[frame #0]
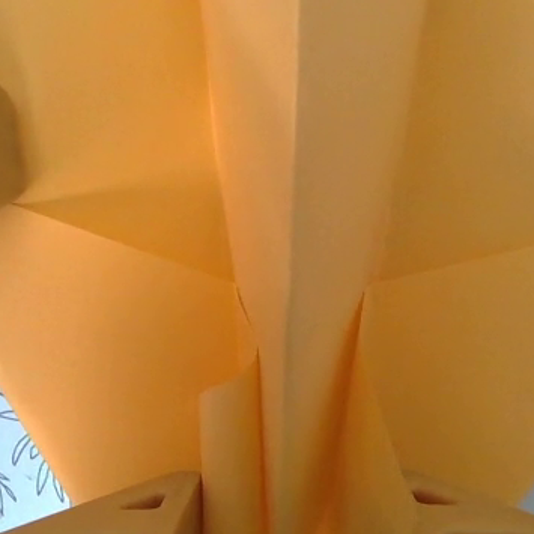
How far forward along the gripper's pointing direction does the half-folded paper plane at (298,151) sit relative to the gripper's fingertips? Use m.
0.005 m
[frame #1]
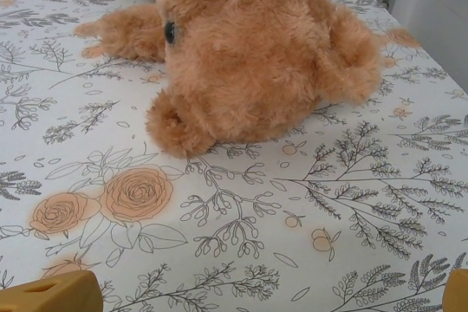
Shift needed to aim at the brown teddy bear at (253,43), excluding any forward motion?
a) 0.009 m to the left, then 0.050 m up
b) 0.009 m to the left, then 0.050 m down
a
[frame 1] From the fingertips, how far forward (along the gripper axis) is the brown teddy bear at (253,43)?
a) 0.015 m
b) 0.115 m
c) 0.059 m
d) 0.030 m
b
